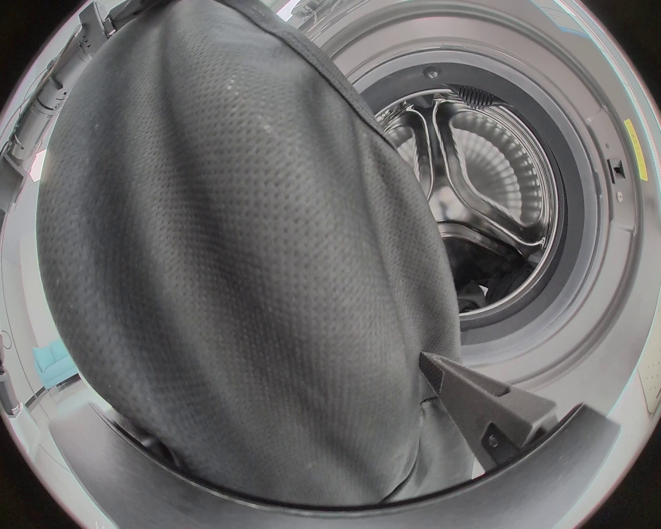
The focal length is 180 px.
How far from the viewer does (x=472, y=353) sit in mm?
150

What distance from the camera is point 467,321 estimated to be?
19.7 cm

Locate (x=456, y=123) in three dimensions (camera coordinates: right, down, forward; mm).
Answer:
(285, -318, 284)

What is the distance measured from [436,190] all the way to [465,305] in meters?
0.252

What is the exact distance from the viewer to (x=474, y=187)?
29.9 centimetres

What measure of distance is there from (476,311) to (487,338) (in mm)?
60

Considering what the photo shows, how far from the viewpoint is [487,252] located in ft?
1.074

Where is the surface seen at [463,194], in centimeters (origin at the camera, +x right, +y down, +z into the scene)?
(28.5, -15.1, 31.5)

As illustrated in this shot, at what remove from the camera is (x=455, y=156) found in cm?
30.2

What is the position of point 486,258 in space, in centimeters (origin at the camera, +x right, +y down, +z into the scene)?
(35.9, -1.5, 33.2)

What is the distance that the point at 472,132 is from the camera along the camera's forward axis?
0.895ft

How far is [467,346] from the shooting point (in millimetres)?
155

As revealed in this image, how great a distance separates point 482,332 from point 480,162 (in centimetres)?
35.2

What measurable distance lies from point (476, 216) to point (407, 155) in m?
0.214

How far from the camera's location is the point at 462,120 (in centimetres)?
27.3

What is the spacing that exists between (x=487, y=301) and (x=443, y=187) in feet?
0.824

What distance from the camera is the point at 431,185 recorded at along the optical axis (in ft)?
1.141

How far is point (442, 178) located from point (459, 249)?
170 millimetres
